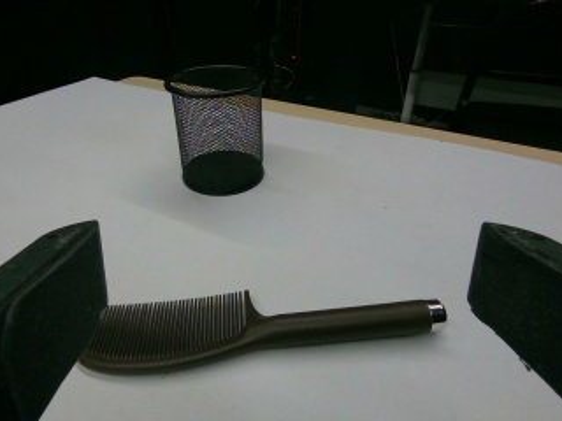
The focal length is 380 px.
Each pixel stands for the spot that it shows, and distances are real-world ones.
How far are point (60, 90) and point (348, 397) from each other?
65.0 centimetres

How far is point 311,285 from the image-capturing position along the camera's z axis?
26.4 cm

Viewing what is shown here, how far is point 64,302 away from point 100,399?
16.1 centimetres

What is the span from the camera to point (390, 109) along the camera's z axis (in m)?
2.055

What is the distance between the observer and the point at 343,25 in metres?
1.650

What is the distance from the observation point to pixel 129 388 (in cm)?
19.7

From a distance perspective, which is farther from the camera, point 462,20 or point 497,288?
point 462,20

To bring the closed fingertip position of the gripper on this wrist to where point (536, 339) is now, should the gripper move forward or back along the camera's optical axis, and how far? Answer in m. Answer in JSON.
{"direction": "back", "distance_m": 0.037}

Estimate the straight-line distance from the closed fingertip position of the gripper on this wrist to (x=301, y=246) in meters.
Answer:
0.187

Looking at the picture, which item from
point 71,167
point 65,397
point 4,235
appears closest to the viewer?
point 65,397

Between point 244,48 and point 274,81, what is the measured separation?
15.25 inches

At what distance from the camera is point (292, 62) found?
2.005m

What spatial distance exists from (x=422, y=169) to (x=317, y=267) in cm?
18.9

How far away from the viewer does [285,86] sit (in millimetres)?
2063

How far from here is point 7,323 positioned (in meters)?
0.051

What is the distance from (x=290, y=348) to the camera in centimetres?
22.2

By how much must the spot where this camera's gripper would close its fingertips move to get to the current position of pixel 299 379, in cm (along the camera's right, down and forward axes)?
(1.0, 8.5, 9.4)

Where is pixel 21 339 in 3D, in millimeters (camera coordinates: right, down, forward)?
(-39, 19, 54)

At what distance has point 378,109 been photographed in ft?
6.828

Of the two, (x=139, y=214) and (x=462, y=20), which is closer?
(x=139, y=214)

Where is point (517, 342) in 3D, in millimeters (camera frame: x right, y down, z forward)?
(48, 27, 81)

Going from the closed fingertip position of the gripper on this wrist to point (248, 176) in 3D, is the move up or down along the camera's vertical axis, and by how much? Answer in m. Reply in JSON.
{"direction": "up", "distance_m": 0.038}

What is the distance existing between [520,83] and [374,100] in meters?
0.709

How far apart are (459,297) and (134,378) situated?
0.208 metres

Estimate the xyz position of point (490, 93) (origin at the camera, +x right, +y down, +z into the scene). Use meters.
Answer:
(0.819, -0.458, 1.552)

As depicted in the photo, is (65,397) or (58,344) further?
(65,397)

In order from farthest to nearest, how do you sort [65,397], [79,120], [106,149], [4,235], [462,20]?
[462,20]
[79,120]
[106,149]
[4,235]
[65,397]
